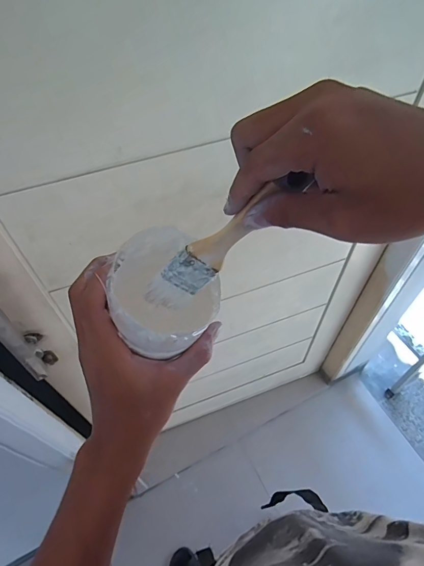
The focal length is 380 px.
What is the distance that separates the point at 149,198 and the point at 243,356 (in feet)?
2.582

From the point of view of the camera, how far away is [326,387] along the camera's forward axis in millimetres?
1638

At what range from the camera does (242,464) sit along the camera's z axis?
150.5cm

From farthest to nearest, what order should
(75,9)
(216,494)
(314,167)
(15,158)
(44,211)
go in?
(216,494), (44,211), (15,158), (75,9), (314,167)

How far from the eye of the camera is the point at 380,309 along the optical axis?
1264 millimetres

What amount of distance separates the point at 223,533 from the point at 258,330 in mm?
824

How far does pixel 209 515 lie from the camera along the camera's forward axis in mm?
1436

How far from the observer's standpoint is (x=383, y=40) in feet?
1.770

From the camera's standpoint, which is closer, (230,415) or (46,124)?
(46,124)

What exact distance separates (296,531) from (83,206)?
49.2 centimetres

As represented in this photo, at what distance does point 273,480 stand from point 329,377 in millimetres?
473

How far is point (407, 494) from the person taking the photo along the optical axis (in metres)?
1.479

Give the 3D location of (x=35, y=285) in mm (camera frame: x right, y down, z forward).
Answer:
(-300, 5, 640)

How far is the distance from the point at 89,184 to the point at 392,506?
1619mm

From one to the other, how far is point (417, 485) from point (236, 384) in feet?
2.658

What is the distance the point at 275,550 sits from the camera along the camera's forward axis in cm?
35.8

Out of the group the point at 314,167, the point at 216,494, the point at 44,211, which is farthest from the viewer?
the point at 216,494

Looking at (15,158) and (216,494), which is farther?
(216,494)

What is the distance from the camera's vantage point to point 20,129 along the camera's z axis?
0.448m

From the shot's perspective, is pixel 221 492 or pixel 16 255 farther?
pixel 221 492

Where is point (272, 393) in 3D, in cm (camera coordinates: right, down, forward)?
(25.6, 46.8, 160.0)

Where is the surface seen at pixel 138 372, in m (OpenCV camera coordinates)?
(-0.057, 0.069, 0.291)

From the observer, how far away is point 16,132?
1.468ft
